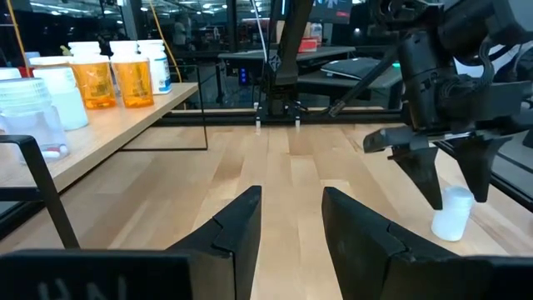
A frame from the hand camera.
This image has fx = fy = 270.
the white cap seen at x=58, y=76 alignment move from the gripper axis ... 22cm left, 4cm up
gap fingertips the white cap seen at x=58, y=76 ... 29cm
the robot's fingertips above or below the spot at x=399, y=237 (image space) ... above
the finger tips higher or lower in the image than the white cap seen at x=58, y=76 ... lower
